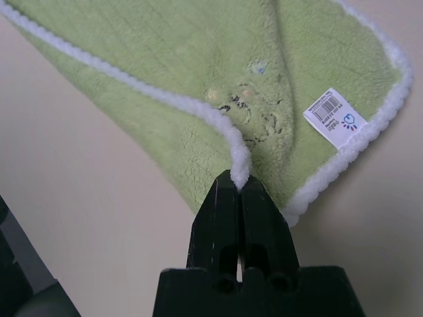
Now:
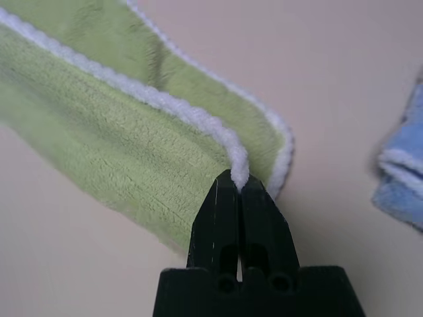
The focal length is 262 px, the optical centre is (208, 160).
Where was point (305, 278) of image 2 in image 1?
on the gripper
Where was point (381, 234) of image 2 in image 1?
out of view
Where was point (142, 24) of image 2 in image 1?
out of view
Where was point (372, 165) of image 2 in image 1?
out of view
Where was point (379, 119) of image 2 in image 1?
out of view
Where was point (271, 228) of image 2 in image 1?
on the gripper
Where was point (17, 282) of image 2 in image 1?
[127, 204]
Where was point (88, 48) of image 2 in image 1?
out of view
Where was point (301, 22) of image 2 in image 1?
out of view
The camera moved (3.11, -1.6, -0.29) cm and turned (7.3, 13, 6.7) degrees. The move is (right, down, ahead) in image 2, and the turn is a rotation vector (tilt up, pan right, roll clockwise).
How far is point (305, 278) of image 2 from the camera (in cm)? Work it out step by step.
Same point in image 1: it moves with the camera, so can't triangulate
Depth: about 6.6 cm
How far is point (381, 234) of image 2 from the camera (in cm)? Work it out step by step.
Same point in image 1: out of view, so can't triangulate
Depth: about 18.5 cm
